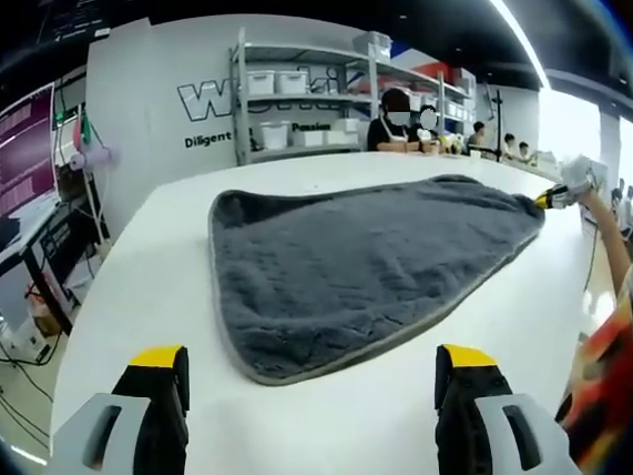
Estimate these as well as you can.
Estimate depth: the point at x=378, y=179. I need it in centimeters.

64.4 cm

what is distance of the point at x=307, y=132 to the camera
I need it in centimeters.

228.5 cm

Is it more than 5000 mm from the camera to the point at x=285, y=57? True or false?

False

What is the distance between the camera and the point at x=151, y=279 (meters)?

0.245 m

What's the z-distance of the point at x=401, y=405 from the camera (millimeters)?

113 mm

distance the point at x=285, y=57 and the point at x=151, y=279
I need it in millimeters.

2794 mm

